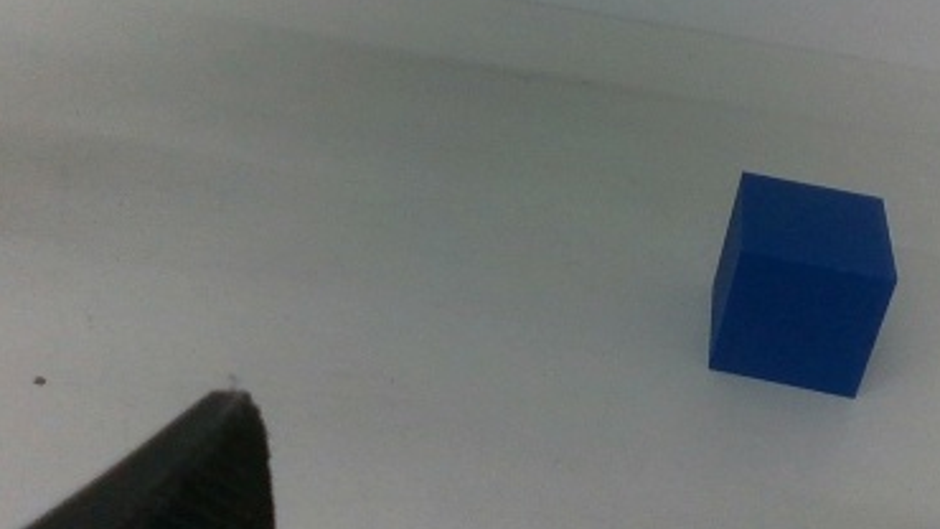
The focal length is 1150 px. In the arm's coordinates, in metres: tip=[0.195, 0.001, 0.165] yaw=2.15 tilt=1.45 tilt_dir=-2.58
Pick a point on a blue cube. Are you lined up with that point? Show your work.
Blue cube: at (801, 286)
Spot straight below the gripper: below the picture
Error right in the picture ≈ 0.084 m
Error up in the picture ≈ 0.215 m
Picture right, in the arm's axes = (cos(yaw), sin(yaw)) = (cos(2.15), sin(2.15)) = (-0.547, 0.837)
Picture up, in the arm's axes = (-sin(yaw), cos(yaw)) = (-0.837, -0.547)
Move = error right × picture right + error up × picture up = 0.084 × (-0.547, 0.837) + 0.215 × (-0.837, -0.547) = (-0.226, -0.047) m
Target = tip + move = (0.195, 0.001) + (-0.226, -0.047) = (-0.031, -0.046) m
Length of the move = √((-0.226)² + (-0.047)²) = 0.231 m
Lined up (within 0.02 m)? 0.231 ≥ 0.02, so no
